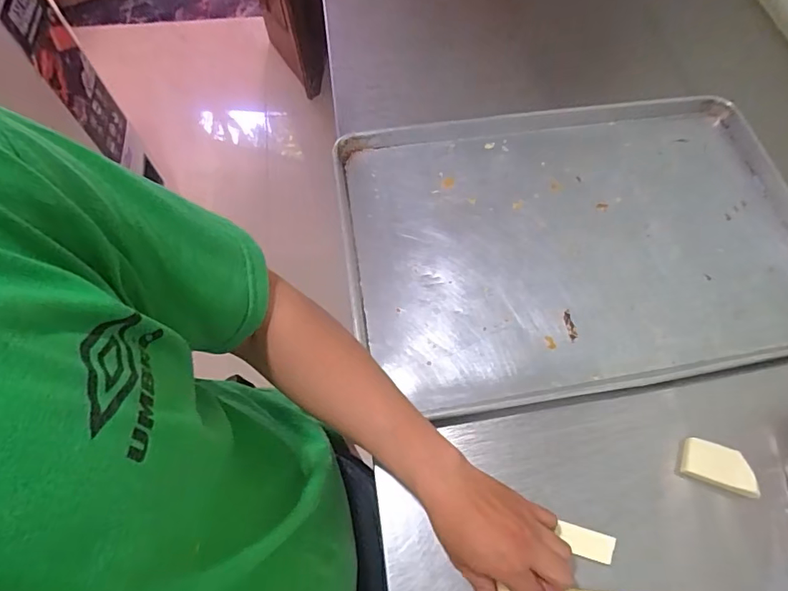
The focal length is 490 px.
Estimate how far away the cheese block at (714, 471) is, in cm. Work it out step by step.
Edges: (680, 452), (757, 479)
Physical size ≈ 8.5 cm
Size in pixels = √((757 − 680)² + (479 − 452)²) = 82 px
Depth = focal length × physical size / size in pixels = 490 × 8.5 / 82 = 50.8 cm
